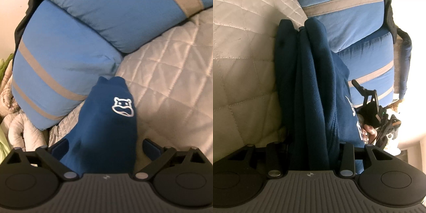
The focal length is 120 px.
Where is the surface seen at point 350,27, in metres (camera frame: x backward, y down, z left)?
(-0.286, -0.224, -0.091)

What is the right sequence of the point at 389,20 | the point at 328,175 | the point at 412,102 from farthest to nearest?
the point at 412,102 → the point at 389,20 → the point at 328,175

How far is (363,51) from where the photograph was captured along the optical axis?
377 mm

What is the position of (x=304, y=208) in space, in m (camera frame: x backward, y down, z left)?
(-0.036, 0.041, 0.005)

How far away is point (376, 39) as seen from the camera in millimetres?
338

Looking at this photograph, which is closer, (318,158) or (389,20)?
(318,158)

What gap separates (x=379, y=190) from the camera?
0.044 meters

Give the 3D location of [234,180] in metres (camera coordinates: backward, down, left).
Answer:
(-0.043, 0.039, 0.043)

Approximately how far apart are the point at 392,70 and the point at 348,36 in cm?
30.0

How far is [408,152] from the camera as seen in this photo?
2595 millimetres

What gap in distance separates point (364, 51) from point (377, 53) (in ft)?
0.173

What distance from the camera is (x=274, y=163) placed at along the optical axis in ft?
0.215

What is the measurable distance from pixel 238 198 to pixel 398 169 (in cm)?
8.8

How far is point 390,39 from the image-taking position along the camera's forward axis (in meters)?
0.345

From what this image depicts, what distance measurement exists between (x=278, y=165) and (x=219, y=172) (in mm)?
39

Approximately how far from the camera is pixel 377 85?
1.662ft

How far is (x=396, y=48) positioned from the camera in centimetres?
44.6

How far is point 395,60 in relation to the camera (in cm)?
50.6

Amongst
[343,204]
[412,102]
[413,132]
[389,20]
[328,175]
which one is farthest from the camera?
[413,132]

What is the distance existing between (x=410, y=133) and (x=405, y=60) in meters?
2.484

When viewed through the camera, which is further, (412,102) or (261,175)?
(412,102)

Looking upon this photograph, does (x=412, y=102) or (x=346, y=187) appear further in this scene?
(x=412, y=102)

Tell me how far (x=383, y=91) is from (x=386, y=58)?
186 mm
